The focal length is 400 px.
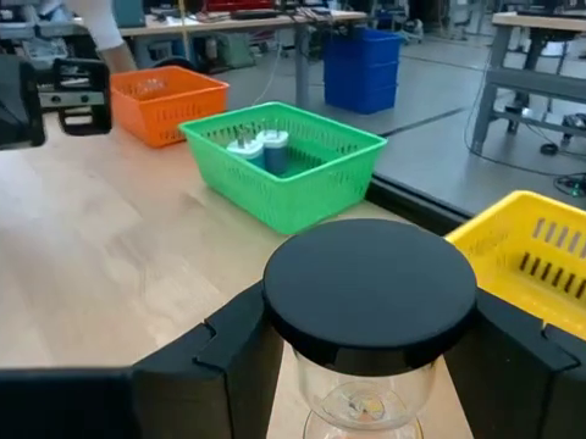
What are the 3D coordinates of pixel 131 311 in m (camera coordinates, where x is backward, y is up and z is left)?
(-0.252, -0.058, 0.101)

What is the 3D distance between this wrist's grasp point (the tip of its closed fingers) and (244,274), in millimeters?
177

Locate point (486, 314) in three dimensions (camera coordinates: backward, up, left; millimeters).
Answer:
(-76, -19, -39)

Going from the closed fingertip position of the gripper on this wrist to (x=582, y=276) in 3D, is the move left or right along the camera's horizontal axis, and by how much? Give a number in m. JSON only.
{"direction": "right", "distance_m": 0.157}

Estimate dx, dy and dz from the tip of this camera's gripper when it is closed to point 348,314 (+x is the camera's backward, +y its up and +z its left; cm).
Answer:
(3.1, 0.1, 0.7)

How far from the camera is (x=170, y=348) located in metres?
0.065

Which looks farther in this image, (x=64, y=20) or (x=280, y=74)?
(x=280, y=74)

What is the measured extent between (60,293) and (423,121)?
3469 mm

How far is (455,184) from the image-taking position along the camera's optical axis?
7.784 feet

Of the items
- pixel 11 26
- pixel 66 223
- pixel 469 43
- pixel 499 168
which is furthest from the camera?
pixel 469 43

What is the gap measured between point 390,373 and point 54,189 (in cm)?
41.5

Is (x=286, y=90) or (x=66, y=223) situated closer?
(x=66, y=223)

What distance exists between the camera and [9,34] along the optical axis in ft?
6.260

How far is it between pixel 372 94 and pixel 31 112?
3.464 m

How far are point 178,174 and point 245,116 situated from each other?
0.093 meters

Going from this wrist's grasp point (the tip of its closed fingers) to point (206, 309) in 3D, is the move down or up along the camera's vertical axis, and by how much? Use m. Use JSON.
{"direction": "down", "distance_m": 0.037}

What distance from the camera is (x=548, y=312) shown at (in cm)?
23.0

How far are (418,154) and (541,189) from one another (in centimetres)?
83.3

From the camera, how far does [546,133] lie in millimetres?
3085

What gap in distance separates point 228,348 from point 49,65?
0.303 metres

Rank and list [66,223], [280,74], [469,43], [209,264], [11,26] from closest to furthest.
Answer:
[209,264] → [66,223] → [11,26] → [280,74] → [469,43]

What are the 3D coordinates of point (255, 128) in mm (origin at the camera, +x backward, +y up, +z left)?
(-413, 94, 38)

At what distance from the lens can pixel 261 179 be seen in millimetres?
292

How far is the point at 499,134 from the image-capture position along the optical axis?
307.4cm

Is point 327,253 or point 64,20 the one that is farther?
point 64,20

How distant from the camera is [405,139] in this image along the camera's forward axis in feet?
9.933

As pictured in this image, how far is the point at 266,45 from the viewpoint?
5.193 meters
